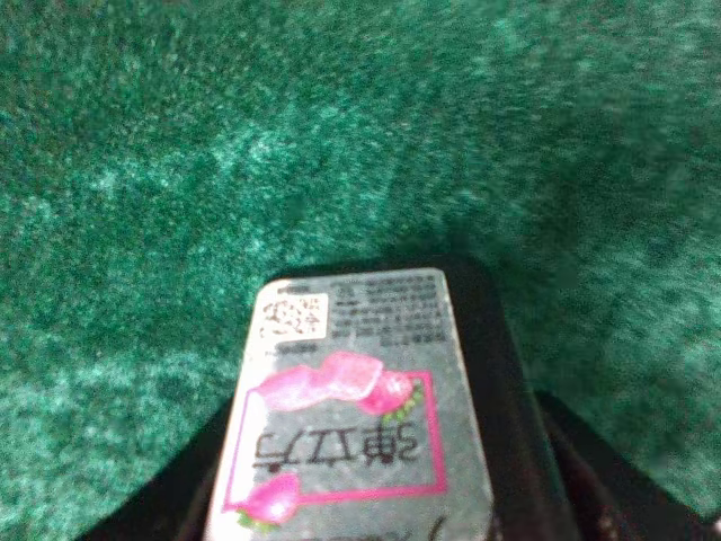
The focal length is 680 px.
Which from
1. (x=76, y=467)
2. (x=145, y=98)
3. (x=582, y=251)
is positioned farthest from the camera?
(x=76, y=467)

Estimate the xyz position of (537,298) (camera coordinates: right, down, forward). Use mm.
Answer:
(52, 9, 201)

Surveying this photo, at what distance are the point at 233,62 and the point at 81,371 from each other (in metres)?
0.100

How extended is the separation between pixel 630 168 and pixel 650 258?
29 millimetres

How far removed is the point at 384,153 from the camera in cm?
18.0

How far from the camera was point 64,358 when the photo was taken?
0.653 feet

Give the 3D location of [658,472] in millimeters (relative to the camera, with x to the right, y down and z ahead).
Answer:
(101, 69, 232)

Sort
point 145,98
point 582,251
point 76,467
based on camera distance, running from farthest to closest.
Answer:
point 76,467 → point 582,251 → point 145,98

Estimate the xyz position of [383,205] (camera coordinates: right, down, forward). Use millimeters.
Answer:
(7, -17, 186)

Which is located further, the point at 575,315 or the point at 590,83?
the point at 575,315

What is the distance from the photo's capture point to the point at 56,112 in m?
0.170

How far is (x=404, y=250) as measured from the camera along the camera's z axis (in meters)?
0.192

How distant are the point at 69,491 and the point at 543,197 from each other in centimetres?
17.2

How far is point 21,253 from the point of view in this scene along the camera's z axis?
0.185 m

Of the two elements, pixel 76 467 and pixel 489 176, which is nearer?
pixel 489 176

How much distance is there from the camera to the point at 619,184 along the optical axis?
18.8 cm

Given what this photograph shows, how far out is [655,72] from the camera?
0.581ft

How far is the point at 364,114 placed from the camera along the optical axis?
175mm

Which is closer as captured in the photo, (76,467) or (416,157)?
(416,157)

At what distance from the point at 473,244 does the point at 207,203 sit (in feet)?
0.242

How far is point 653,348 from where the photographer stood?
21.2 cm

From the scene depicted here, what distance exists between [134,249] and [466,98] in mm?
97
